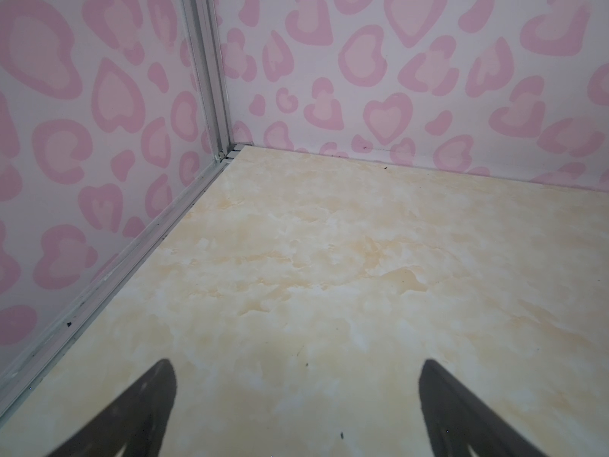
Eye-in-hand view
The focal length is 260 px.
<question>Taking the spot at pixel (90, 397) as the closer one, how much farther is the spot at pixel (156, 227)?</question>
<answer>19.6 centimetres.</answer>
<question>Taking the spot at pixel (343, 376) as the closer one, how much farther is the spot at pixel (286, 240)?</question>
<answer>9.9 centimetres.</answer>
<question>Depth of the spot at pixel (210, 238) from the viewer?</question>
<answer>29.0 centimetres.</answer>
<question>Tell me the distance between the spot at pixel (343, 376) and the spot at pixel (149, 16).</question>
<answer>43.2 centimetres.</answer>
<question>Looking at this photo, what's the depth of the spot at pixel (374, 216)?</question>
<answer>32.5 centimetres.</answer>
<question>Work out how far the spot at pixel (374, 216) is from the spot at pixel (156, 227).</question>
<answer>31.2 centimetres.</answer>
